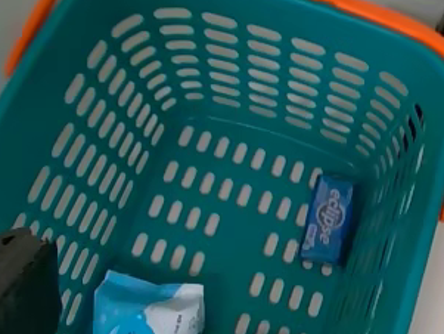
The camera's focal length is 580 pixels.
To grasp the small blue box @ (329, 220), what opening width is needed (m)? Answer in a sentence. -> The width of the small blue box @ (329, 220) is 0.036 m.
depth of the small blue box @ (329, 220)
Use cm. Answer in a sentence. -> From the viewpoint of this photo, the small blue box @ (329, 220) is 50.0 cm away.
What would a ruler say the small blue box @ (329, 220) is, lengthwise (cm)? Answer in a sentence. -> The longest measurement of the small blue box @ (329, 220) is around 7.5 cm.
